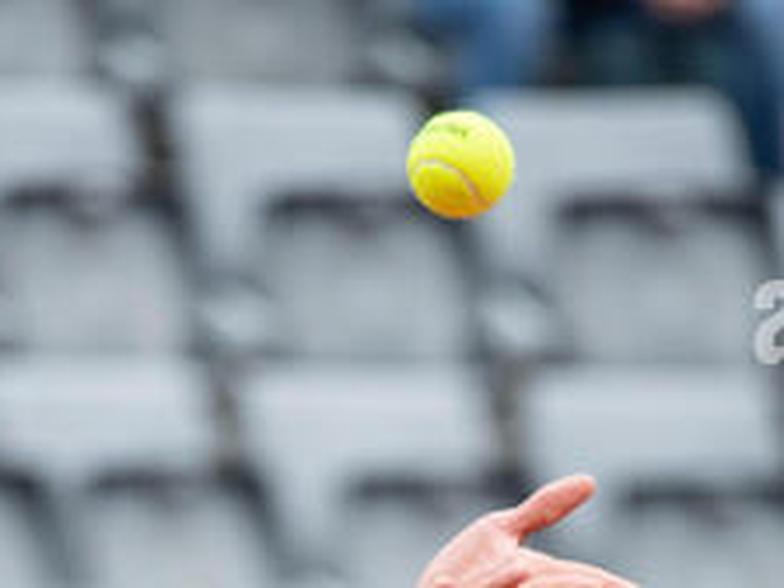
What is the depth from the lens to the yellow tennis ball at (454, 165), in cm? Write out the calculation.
Edges: (460, 109), (460, 221)
Actual span parallel to the image plane ≈ 9.1 cm
Span in the image = 221 - 109 = 112 px
Focal length ≈ 5590 px
Distance from the camera = focal length · actual span / span in the image = 5590 · 9.1 / 112 = 454.2 cm
